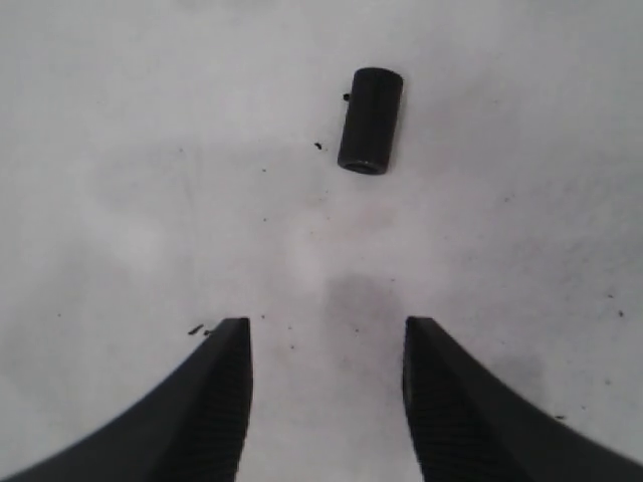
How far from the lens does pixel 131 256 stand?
7.84 inches

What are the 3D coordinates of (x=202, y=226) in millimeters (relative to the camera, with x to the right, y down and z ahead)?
(-47, 3, 194)

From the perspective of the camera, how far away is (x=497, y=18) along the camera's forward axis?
17.8cm

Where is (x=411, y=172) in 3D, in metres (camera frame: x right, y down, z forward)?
(0.032, -0.017, 0.177)

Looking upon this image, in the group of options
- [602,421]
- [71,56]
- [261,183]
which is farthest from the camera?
[71,56]

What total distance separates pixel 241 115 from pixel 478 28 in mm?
94

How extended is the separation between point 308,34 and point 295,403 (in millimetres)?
139

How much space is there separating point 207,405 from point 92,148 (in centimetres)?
16.3

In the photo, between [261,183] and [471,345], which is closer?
[471,345]

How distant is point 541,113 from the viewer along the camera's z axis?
6.68 inches

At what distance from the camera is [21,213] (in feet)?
0.703

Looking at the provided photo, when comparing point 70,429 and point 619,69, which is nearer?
point 619,69

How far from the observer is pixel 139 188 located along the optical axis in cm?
20.3

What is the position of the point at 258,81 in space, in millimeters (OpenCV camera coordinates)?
(-25, -55, 197)

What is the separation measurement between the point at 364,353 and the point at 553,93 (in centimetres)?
11.0

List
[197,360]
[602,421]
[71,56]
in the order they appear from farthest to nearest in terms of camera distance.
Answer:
[71,56] → [602,421] → [197,360]

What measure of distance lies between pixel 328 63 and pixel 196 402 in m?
0.144

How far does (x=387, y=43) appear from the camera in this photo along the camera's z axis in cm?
18.7

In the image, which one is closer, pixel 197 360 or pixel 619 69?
pixel 197 360

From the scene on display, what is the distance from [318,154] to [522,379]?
103 millimetres

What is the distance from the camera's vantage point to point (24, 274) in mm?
210

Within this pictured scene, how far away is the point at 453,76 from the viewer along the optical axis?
0.586 feet

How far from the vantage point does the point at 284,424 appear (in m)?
0.175
